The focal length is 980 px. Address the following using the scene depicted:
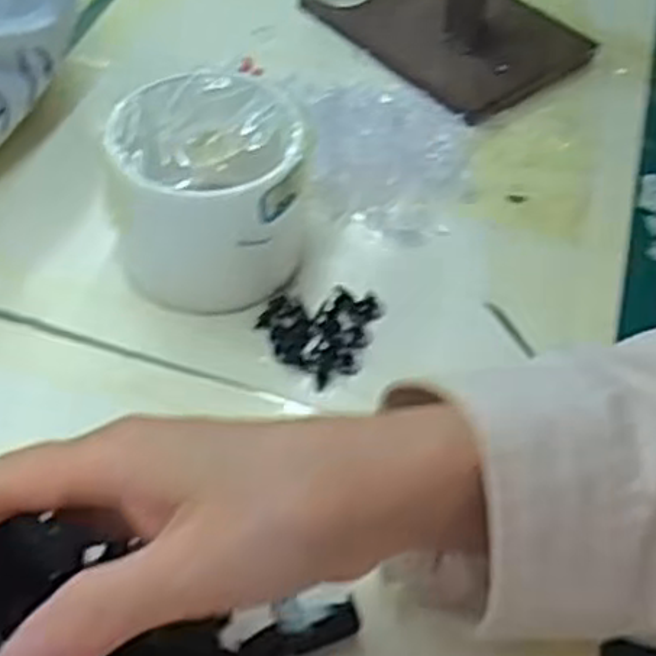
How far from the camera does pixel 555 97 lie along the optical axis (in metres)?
0.540

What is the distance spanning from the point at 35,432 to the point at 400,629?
16.0 centimetres

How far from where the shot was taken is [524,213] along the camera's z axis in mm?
486

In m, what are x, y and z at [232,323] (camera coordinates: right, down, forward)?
(-0.042, -0.002, 0.432)

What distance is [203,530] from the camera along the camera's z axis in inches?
10.45

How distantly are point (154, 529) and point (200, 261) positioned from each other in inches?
6.20

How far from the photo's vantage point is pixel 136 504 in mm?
278

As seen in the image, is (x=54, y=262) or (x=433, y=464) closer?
(x=433, y=464)

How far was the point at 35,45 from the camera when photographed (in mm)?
458

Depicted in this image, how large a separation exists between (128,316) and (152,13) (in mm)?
256

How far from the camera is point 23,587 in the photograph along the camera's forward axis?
0.987 feet

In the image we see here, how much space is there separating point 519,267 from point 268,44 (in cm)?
20.7

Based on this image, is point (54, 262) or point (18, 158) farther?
point (18, 158)

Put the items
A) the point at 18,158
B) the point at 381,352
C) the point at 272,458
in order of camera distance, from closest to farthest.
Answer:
1. the point at 272,458
2. the point at 381,352
3. the point at 18,158

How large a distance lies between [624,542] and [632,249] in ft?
0.670

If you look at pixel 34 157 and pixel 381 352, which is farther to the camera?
pixel 34 157

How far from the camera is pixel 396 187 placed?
0.486 meters

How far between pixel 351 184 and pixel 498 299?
0.091 meters

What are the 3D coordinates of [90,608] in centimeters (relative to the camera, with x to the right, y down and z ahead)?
(-6.3, 7.3, 26.6)

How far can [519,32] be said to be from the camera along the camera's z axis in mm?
561

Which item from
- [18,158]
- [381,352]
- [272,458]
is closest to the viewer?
[272,458]

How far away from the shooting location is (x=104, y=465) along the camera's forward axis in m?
0.279

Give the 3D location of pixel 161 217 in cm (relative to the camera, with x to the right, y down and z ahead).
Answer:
(-6.8, -4.5, 39.0)
